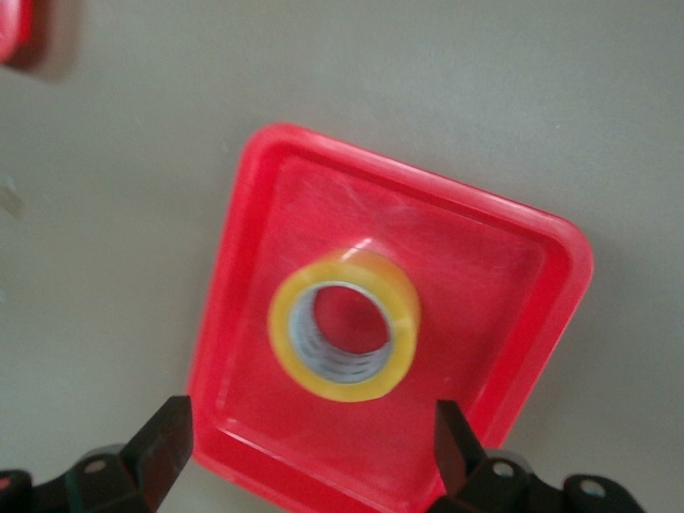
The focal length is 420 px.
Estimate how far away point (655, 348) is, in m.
0.300
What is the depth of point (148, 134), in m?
0.368
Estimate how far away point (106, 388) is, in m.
0.455
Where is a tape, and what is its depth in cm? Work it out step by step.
Position in the image: (333, 373)
Endpoints: (268, 325), (418, 325)
Apparent size = 418 - 268 = 150 px
Actual size ≈ 11.4 cm
Depth = focal length · actual size / apparent size = 420 · 11.4 / 150 = 31.9 cm
